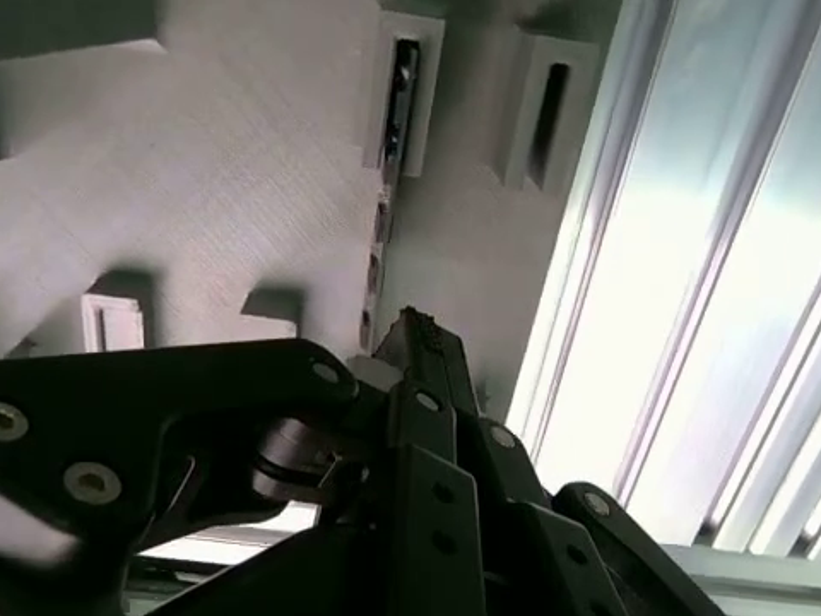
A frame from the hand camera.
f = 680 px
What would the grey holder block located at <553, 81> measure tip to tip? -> roughly 33 mm
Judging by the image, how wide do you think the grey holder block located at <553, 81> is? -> roughly 20 mm
